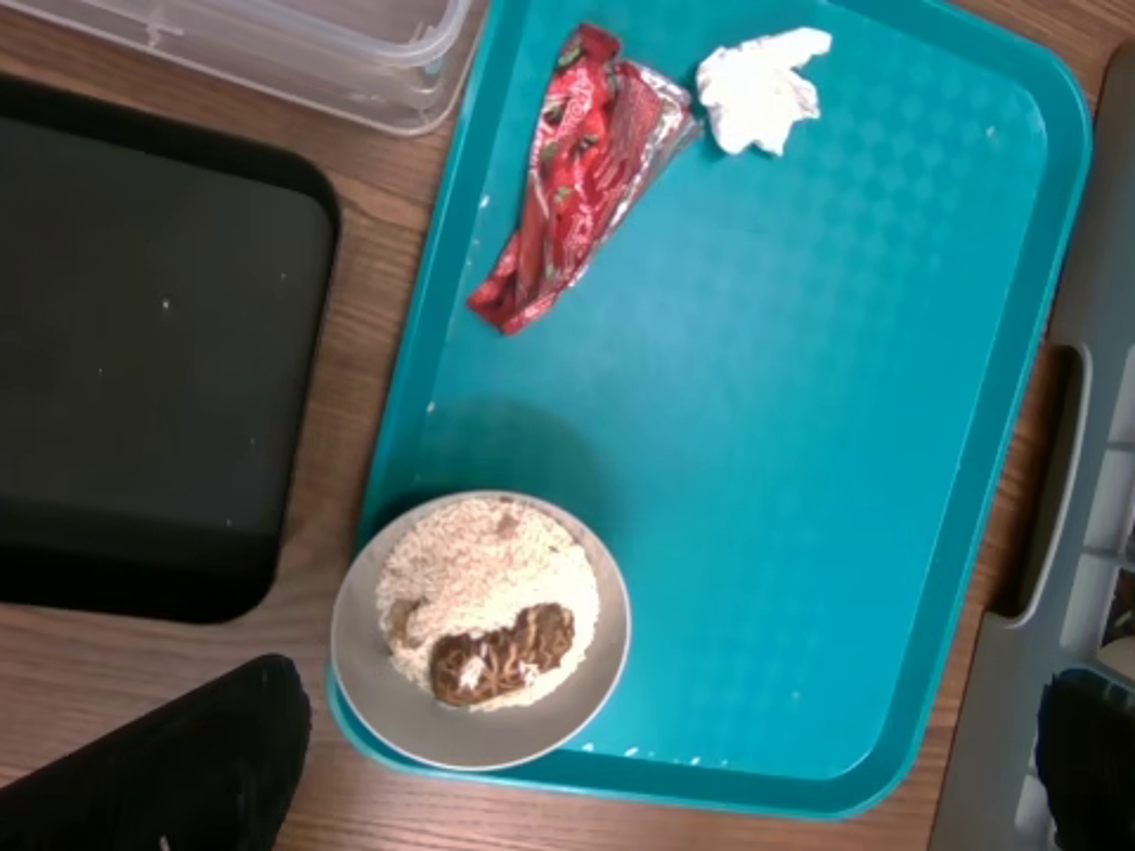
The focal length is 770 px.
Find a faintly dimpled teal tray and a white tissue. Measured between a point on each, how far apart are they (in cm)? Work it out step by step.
Faintly dimpled teal tray: at (816, 473), depth: about 39.4 cm
White tissue: at (762, 88), depth: about 33.7 cm
Gap in the image plane: about 17.6 cm
Depth gap = 39.4 - 33.7 = 5.7 cm
Total distance = sqrt(gap in the image plane^2 + depth gap^2) = sqrt(17.6^2 + 5.7^2) = 18.5 cm
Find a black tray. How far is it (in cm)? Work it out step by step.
Pixel: (81, 355)
Edge pixels: (75, 609), (132, 111)
Size in pixels = sqrt((132 - 75)^2 + (609 - 111)^2) = 501 px
Physical size: about 20.4 cm
Depth = focal length * physical size / size in pixels = 770 * 20.4 / 501 = 31.4 cm
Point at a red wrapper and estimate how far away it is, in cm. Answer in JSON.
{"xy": [575, 176], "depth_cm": 33.1}
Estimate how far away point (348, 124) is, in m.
0.324
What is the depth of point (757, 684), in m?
0.400
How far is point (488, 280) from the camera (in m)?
0.340
